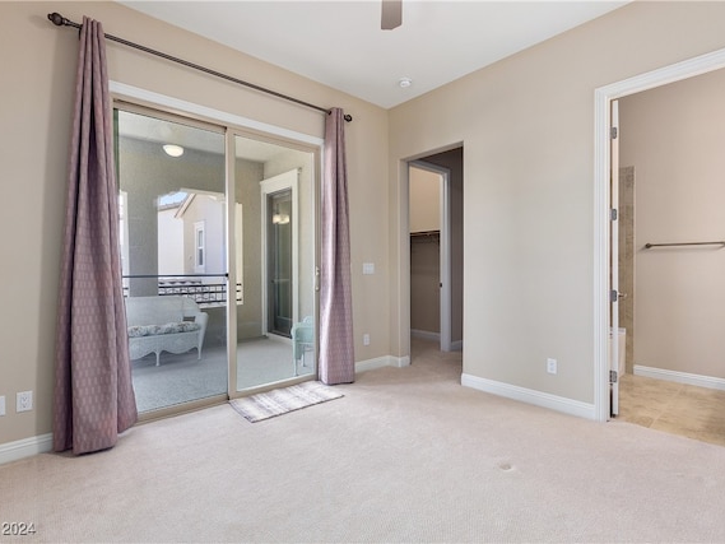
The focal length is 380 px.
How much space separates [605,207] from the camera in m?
2.72

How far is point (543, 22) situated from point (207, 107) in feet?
8.60

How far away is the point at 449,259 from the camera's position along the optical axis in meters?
5.27

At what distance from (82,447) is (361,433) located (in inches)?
66.3

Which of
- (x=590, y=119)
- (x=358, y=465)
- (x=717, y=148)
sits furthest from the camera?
(x=717, y=148)

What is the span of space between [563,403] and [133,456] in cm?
299

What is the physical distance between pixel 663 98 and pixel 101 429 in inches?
209

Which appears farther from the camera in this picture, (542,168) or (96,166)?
(542,168)

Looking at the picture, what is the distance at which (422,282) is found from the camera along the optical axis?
614 cm

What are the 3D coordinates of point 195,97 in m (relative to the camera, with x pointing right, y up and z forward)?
(-1.29, 1.36, 3.02)

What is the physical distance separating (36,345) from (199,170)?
164 centimetres

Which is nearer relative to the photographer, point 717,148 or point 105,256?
point 105,256

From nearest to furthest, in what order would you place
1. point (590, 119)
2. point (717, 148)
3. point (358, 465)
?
point (358, 465), point (590, 119), point (717, 148)

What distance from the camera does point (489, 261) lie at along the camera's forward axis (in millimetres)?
3422

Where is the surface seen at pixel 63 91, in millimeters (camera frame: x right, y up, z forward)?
(-1878, 1137, 2462)

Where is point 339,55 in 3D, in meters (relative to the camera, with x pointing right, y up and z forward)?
(-0.19, 1.84, 3.27)

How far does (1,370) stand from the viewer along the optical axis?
2.28 metres

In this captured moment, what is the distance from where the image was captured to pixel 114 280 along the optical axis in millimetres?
2474

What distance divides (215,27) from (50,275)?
82.4 inches

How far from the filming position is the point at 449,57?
3.27 m

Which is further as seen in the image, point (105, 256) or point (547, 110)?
point (547, 110)

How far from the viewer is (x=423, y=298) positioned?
610 cm

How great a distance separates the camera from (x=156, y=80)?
2824 mm
